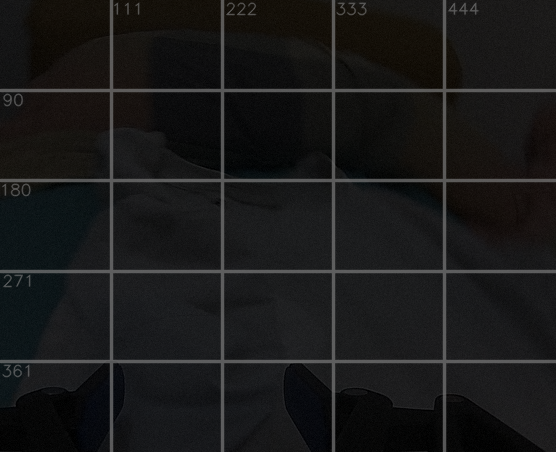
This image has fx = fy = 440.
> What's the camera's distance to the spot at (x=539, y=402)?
247 mm
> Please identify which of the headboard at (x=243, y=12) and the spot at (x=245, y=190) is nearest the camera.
The spot at (x=245, y=190)
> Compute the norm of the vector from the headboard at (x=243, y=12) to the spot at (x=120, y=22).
199 mm
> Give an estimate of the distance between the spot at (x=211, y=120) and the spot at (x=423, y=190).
255 mm
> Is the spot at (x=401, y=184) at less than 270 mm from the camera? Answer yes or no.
No
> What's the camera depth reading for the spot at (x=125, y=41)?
429 mm
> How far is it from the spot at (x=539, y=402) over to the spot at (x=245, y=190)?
294 mm
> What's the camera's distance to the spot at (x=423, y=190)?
492 mm
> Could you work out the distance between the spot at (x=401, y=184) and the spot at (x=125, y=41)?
347 mm
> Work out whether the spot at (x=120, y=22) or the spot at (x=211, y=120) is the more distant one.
The spot at (x=120, y=22)
